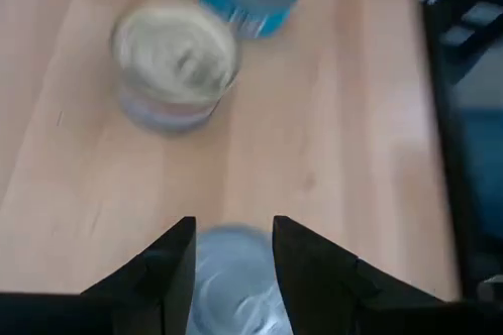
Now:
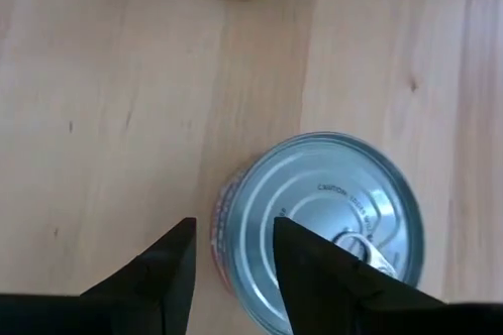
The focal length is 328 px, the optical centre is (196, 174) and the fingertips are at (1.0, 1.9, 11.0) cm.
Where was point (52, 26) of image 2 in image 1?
[46, 157]
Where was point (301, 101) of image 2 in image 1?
[223, 201]
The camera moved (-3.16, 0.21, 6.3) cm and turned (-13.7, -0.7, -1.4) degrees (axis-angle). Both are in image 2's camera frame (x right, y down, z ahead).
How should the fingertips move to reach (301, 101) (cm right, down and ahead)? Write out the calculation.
Match in image 1: (223, 201)
Lens distortion: small
Corrected for the turn = (223, 201) rotated by (13.7, 0.7, 1.4) degrees = (228, 123)
Disparity in x = 228 - 301 = -73 px
Pixels from centre = 228 - 196 = 32 px
Depth = (focal length · move right - pixels from centre · move ahead) / disparity = (328 · (-3.16) - 32 · 6.3) / (-73) = (-1036.48 - 201.6) / (-73) = -1238.08 / (-73) = 17.0 cm
Right of the camera = (x - centre x) · depth / focal length = (301 - 196) · 17.0 / 328 = 5.4 cm
Down from the camera = (y - centre y) · depth / focal length = (101 - 174) · 17.0 / 328 = -3.8 cm
From the fingertips = (right, down, depth) - fingertips = (5.4, -3.8, 17.0) - (1.0, 1.9, 11.0) = (4.4, -5.7, 6.0) cm
Is that point where the fingertips would close? no
